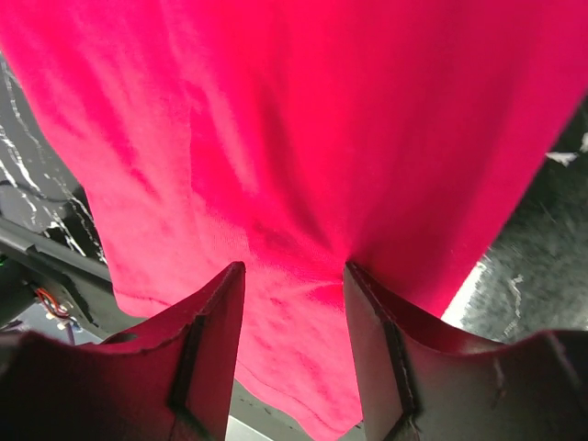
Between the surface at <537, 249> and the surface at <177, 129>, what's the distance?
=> Estimated: 5.4 inches.
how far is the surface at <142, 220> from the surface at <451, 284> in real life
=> Looks like 6.4 inches.
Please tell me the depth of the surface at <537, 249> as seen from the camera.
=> Looks like 4.2 inches.
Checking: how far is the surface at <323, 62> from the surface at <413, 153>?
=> Best guess: 1.5 inches.
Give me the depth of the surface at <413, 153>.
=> Approximately 4.3 inches.
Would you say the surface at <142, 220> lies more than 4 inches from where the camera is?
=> yes
